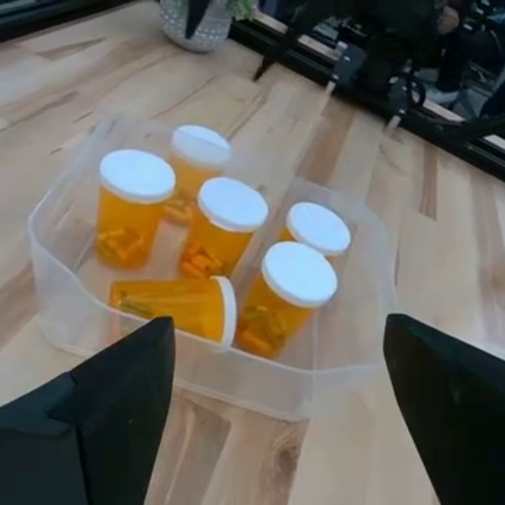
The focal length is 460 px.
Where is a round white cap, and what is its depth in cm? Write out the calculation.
Position in the image: (232, 202)
Edges: (199, 192), (265, 219)
Size in the image = √((265 - 199)² + (219 - 192)²) = 71 px
True size ≈ 4.4 cm
Distance = focal length · true size / size in the image = 460 · 4.4 / 71 = 28.5 cm
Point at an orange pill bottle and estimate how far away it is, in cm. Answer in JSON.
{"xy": [135, 173], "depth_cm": 26.9}
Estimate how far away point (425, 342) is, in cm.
8.6
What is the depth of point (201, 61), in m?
0.587
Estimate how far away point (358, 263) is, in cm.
40.7
